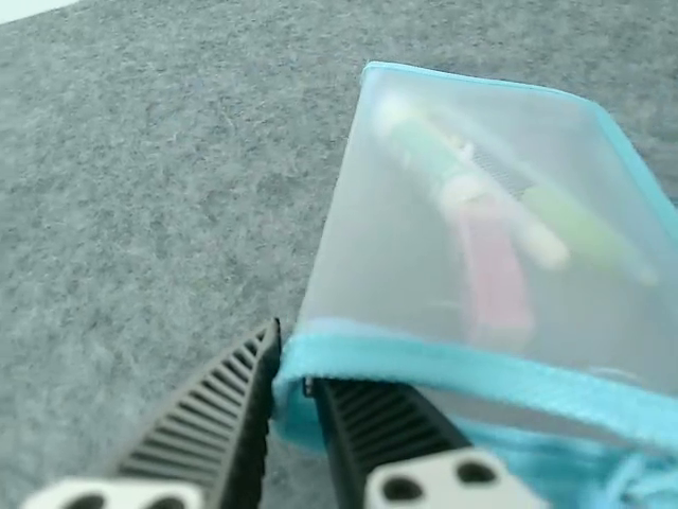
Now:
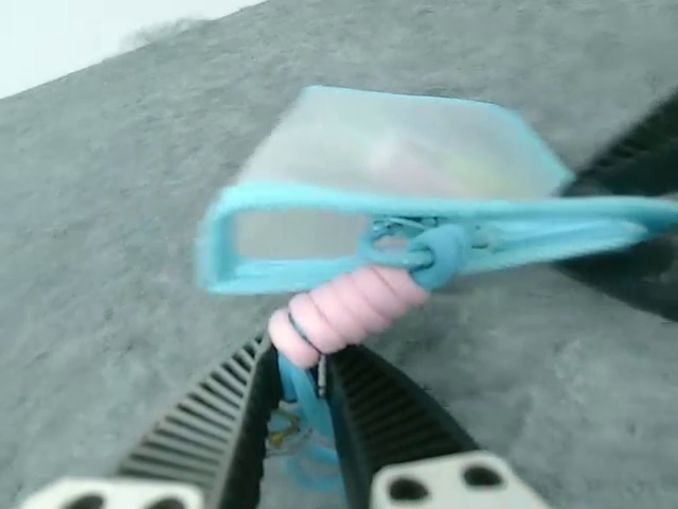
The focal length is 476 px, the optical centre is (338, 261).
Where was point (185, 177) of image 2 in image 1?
[167, 138]
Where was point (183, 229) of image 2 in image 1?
[161, 196]
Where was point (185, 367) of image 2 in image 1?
[154, 352]
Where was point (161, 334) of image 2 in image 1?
[128, 313]
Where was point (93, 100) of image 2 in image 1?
[69, 43]
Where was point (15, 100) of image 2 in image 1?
out of view
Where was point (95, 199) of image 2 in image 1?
[63, 154]
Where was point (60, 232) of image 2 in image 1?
[21, 188]
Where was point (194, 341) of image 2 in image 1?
[165, 324]
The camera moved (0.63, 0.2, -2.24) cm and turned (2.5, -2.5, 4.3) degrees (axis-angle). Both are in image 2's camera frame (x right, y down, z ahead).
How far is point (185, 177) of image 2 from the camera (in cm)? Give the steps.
Same point in image 1: (167, 138)
Lens distortion: small
Corrected for the turn = (167, 138) rotated by (-2.5, 2.5, -4.3) degrees = (184, 174)
Parallax in y = 174 - 177 = -3 px, too small to triangulate
Estimated depth ≈ 27.0 cm
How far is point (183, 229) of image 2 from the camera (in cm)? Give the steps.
Same point in image 1: (161, 196)
Lens distortion: small
Corrected for the turn = (161, 196) rotated by (-2.5, 2.5, -4.3) degrees = (181, 230)
Parallax in x = 181 - 183 = -2 px, too small to triangulate
Estimated depth ≈ 25.0 cm
